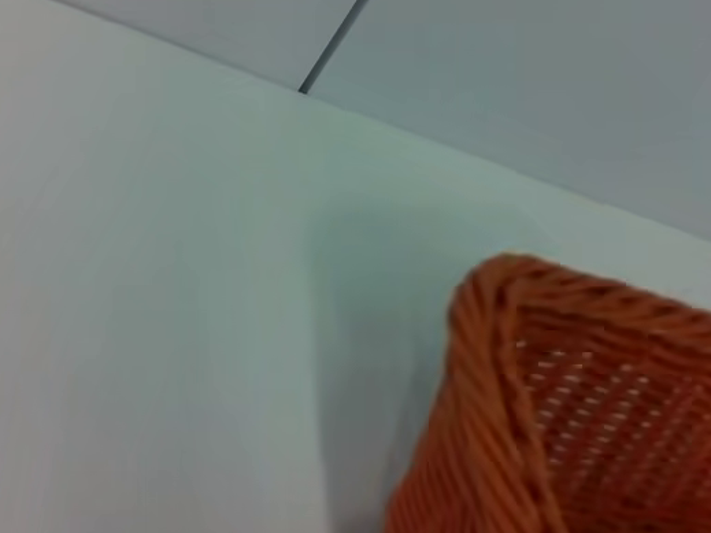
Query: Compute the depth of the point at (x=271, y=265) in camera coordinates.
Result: About 349 mm.
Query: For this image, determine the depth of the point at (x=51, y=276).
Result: About 293 mm.
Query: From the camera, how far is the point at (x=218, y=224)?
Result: About 347 mm.
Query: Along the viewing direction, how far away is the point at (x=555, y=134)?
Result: About 456 mm.
